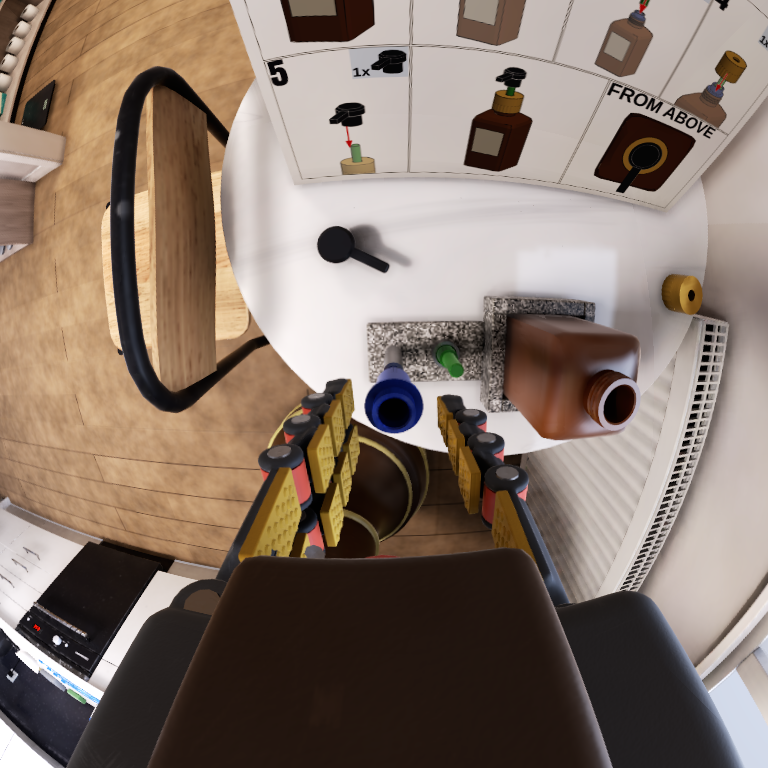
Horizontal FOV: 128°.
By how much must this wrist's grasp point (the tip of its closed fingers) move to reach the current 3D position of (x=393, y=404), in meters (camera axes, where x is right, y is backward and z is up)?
(0.000, -0.052, 0.009)

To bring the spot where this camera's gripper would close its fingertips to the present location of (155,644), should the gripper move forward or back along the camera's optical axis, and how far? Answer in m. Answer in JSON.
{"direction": "back", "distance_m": 0.133}

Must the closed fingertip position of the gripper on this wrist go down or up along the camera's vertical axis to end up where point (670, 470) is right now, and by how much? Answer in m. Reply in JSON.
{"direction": "down", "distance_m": 0.105}

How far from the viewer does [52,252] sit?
954 mm

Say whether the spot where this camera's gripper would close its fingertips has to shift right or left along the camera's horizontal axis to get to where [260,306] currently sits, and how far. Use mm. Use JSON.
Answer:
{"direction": "left", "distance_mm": 132}

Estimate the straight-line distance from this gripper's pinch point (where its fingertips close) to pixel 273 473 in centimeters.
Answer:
8.3

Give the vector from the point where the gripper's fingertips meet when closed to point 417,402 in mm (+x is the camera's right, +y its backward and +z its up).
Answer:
(13, -31, 12)

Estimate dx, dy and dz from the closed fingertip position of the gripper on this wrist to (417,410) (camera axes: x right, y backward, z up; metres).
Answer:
(0.013, -0.032, 0.007)

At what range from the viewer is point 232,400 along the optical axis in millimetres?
1141

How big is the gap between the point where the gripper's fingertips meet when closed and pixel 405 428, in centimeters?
2.6

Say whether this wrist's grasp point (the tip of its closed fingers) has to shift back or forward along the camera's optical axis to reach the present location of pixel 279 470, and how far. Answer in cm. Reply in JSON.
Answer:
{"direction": "back", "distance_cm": 7.2}

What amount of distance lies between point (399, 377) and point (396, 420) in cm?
2.9

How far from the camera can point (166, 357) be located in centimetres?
28.9

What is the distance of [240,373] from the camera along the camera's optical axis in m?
1.109

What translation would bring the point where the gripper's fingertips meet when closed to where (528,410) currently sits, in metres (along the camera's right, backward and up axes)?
(0.107, -0.085, 0.002)

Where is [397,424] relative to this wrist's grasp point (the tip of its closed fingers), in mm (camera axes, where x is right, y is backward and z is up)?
(1, -30, -1)

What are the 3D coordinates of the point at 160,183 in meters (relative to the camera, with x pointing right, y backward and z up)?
(-0.207, -0.234, 0.186)

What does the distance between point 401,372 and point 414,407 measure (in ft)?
0.151

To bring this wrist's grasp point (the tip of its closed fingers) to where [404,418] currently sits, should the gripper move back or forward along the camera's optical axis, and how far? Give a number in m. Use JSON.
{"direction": "forward", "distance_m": 0.032}

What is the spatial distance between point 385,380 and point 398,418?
0.026 metres
